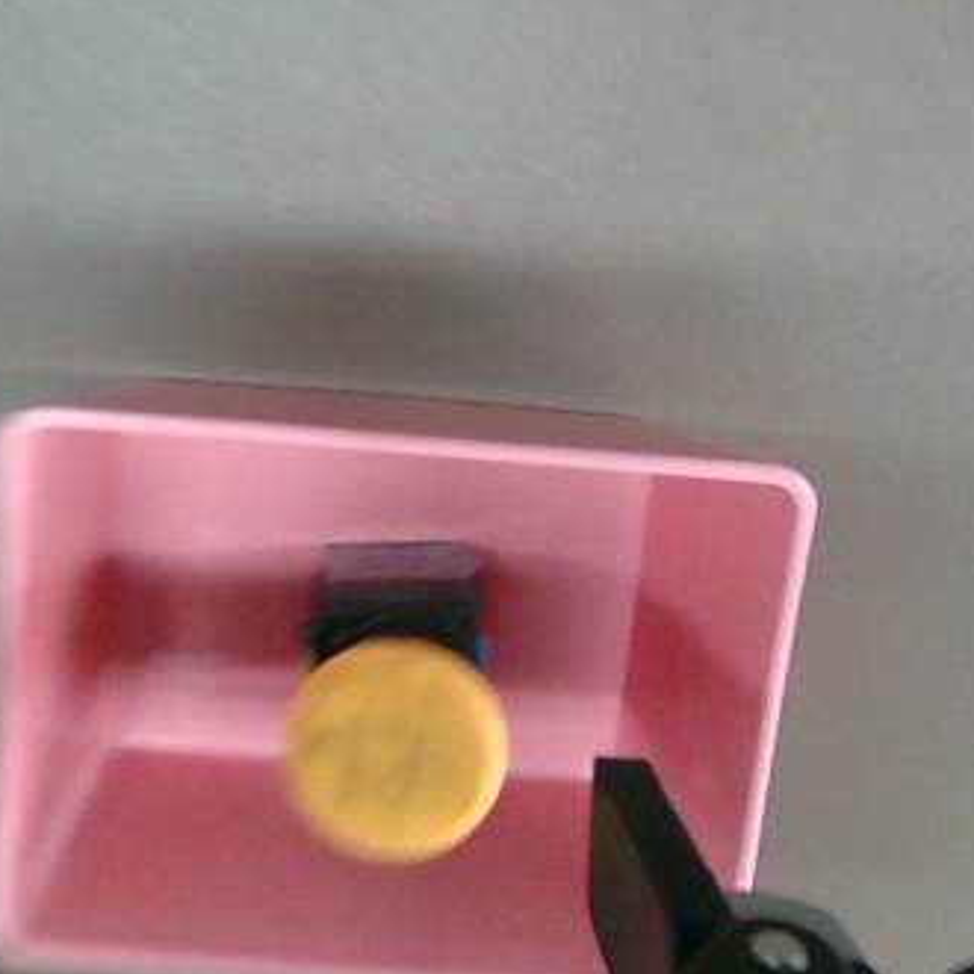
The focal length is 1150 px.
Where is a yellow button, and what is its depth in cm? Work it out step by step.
Location: (396, 727)
Edge pixels: (395, 639), (395, 860)
Span in pixels = 860 - 639 = 221 px
Actual span ≈ 3.8 cm
Distance = focal length · actual span / span in pixels = 1150 · 3.8 / 221 = 19.8 cm
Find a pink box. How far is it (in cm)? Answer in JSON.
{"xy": [160, 515], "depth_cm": 26.9}
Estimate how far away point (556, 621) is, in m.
0.277
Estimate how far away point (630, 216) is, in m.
0.261
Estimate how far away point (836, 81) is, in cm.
25.6
